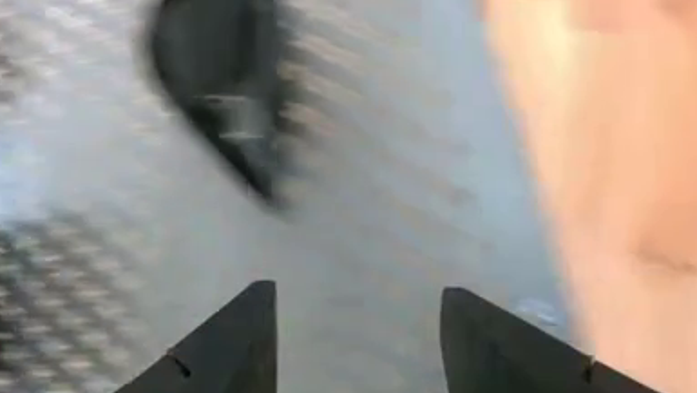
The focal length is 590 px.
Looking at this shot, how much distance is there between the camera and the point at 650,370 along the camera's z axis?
1.086 ft

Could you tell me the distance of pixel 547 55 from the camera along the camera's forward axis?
1.225 feet

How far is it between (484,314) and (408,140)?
0.439 ft

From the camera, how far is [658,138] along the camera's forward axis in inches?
13.88

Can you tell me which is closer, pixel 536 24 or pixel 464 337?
pixel 464 337

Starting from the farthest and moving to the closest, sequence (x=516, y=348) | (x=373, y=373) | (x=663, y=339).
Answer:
(x=663, y=339), (x=373, y=373), (x=516, y=348)

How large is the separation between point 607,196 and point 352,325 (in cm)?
21.1

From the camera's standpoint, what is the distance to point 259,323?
0.086 metres

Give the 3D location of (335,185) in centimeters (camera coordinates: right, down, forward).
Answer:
(-0.5, -0.4, 22.1)

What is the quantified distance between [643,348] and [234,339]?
0.318 meters

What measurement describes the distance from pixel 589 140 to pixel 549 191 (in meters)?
0.039

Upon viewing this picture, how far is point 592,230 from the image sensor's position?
1.147 ft

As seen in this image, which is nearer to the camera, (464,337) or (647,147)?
(464,337)

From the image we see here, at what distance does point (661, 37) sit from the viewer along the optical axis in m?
0.363

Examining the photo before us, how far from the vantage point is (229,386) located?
6.7cm

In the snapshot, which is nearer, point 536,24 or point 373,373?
point 373,373

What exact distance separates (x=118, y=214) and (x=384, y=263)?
10.6 centimetres

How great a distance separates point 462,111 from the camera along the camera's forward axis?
218mm

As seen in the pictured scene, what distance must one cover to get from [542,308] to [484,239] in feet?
0.097

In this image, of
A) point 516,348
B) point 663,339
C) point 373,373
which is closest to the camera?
point 516,348

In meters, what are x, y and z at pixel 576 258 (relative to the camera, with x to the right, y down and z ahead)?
(0.132, 0.036, 0.348)

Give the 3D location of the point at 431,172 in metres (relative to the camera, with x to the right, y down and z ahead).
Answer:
(0.030, -0.008, 0.216)

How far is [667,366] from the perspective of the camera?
0.330 meters
